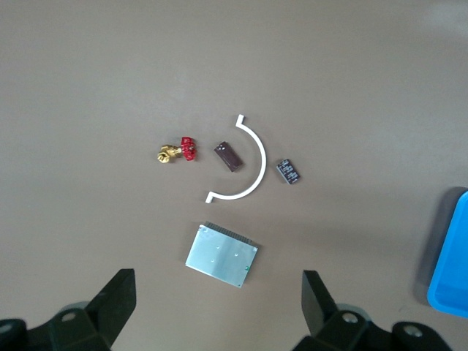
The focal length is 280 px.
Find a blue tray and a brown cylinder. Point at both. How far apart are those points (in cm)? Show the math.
Blue tray: pixel (455, 278), depth: about 59.4 cm
Brown cylinder: pixel (227, 156), depth: about 58.6 cm
Gap across the image: about 54.5 cm
Depth gap = 59.4 - 58.6 = 0.8 cm
Distance = sqrt(gap across the image^2 + depth gap^2) = sqrt(54.5^2 + 0.8^2) = 54.5 cm
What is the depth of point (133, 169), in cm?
63.2
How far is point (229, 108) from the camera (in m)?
0.598
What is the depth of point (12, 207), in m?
0.668
